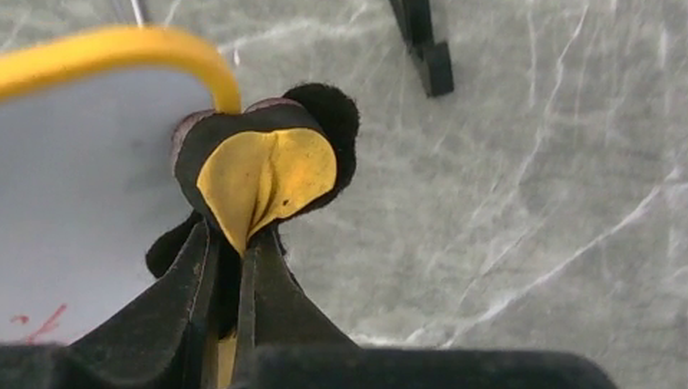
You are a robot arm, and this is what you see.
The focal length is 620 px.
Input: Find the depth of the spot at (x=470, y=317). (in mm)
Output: 359 mm
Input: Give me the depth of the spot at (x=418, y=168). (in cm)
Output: 36.3 cm
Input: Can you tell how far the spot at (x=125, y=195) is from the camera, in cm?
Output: 14.3 cm
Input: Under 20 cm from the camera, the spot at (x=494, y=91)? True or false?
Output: False
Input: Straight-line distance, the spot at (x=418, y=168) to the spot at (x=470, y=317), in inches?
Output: 3.4 in
